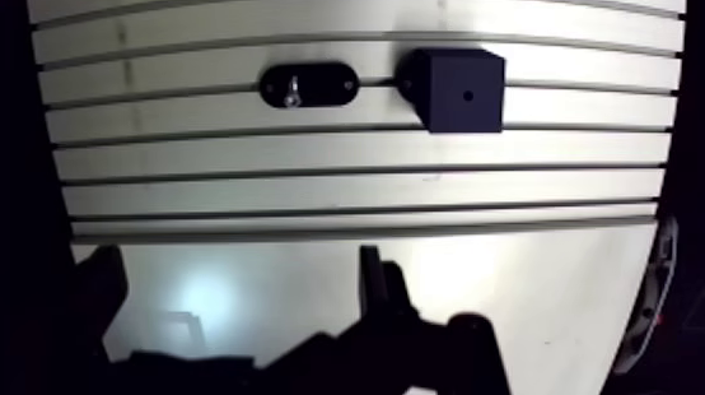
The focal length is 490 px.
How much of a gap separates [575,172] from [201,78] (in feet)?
1.497

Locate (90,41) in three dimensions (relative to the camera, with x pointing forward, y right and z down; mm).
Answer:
(470, -291, -177)

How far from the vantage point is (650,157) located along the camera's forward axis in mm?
559

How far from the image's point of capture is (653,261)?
2.008 ft

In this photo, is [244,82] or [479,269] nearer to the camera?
[244,82]

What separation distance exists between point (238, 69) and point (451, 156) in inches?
10.02

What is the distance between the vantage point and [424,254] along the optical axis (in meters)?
0.586

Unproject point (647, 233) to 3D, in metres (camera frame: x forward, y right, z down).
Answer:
(0.590, 0.412, 0.049)

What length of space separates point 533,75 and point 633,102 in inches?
5.81

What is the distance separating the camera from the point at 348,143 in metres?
0.537

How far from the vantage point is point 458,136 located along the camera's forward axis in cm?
54.0

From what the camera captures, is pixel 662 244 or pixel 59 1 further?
pixel 662 244

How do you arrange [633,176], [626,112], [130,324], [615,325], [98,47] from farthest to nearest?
[615,325] > [130,324] > [633,176] > [626,112] > [98,47]

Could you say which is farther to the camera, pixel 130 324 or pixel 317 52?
pixel 130 324

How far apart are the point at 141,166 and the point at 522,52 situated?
1.489 feet

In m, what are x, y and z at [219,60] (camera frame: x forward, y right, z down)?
(0.492, -0.140, -0.146)

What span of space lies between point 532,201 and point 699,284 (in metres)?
2.011

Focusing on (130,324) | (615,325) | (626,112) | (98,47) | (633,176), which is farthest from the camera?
(615,325)

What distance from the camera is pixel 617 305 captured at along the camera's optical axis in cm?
63.6

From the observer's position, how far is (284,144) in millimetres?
534

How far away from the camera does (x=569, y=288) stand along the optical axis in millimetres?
620

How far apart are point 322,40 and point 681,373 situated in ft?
9.028

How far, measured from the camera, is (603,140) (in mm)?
548
